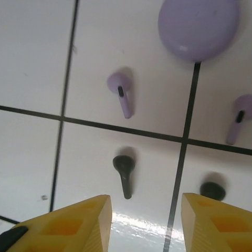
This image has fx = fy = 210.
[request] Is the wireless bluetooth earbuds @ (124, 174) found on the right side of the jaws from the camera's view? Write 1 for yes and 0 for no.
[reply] 0
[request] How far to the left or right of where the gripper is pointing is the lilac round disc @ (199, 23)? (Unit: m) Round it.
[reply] 0.03 m to the right
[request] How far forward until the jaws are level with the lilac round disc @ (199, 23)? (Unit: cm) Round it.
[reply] 7 cm
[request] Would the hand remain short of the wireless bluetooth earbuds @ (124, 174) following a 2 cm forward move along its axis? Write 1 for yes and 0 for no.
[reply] 1
